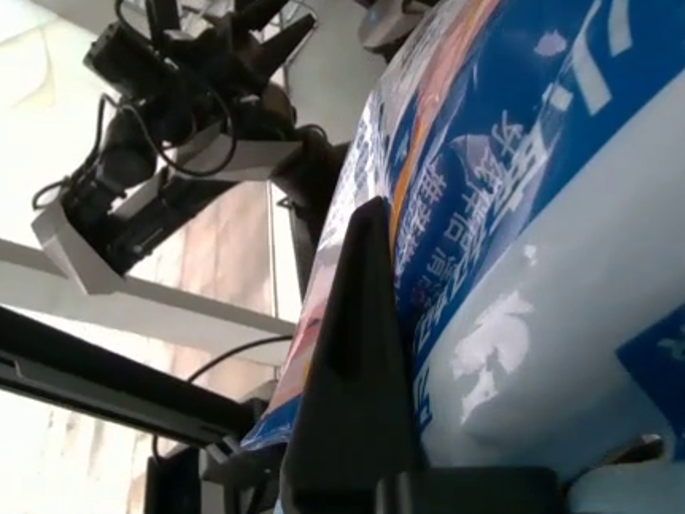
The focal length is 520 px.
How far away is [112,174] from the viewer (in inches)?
21.39

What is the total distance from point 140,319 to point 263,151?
1.520 m

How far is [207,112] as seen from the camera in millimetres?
506

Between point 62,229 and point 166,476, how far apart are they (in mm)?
291

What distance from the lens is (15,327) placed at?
280 millimetres

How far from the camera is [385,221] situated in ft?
0.345

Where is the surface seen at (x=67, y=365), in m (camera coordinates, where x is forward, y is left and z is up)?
(0.298, 0.157, -0.062)

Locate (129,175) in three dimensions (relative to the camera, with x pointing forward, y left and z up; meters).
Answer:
(0.545, 0.222, 0.085)

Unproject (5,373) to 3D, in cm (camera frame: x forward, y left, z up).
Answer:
(28.9, 18.7, -6.5)

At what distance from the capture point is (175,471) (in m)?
0.508

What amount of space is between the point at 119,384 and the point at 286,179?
297mm

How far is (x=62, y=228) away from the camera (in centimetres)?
58.0

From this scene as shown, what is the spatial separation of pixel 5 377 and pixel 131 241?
328mm

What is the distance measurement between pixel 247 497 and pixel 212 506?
0.129ft

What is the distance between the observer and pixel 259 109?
0.512m

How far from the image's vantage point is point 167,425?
1.207ft

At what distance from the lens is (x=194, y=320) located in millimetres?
1908
